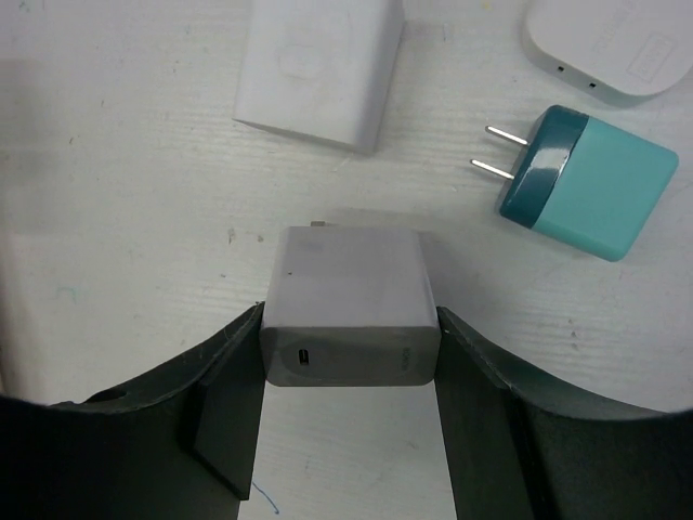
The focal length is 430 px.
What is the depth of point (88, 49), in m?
0.21
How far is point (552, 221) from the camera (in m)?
0.14
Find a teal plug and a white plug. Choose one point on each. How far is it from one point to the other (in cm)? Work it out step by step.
Teal plug: pixel (590, 179), depth ≈ 13.8 cm
White plug: pixel (349, 306), depth ≈ 13.4 cm
Offset across the image ≈ 8.9 cm
Depth offset = 13.8 - 13.4 = 0.4 cm
Total distance = sqrt(offset across the image^2 + depth offset^2) = sqrt(8.9^2 + 0.4^2) = 8.9 cm
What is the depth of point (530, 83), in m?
0.16
